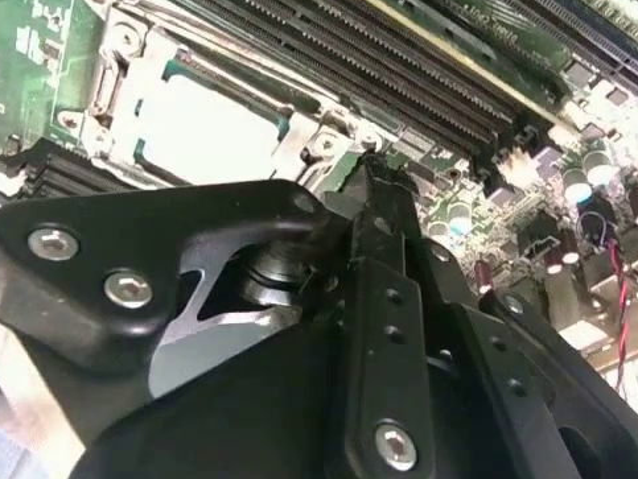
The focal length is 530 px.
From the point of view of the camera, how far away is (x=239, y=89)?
0.164 meters

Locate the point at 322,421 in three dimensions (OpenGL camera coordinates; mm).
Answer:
(1, -24, -70)

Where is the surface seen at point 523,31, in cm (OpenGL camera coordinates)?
(5.7, 5.8, -14.0)

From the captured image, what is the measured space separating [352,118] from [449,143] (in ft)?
0.107

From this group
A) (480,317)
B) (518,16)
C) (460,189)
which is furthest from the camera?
(460,189)

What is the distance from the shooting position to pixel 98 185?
0.661 feet

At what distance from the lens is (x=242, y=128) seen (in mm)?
172

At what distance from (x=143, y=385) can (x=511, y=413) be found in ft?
0.167

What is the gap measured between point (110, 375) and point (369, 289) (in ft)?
0.135

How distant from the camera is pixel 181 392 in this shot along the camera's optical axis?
0.067 meters

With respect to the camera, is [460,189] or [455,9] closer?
[455,9]

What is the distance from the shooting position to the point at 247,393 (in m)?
0.070

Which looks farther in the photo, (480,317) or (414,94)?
(414,94)

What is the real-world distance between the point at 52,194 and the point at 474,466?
7.95 inches

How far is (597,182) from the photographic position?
16.2cm

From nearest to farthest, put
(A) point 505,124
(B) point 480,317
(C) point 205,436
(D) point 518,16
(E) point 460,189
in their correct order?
1. (C) point 205,436
2. (B) point 480,317
3. (D) point 518,16
4. (A) point 505,124
5. (E) point 460,189

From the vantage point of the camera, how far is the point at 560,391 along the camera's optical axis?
3.74 inches

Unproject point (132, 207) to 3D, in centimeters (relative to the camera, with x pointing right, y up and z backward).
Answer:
(-3.0, 0.5, -8.4)

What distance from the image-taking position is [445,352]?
9.4 centimetres

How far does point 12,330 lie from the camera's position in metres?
0.069

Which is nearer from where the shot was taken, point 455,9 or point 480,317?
point 480,317

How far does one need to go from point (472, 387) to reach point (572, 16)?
98 mm
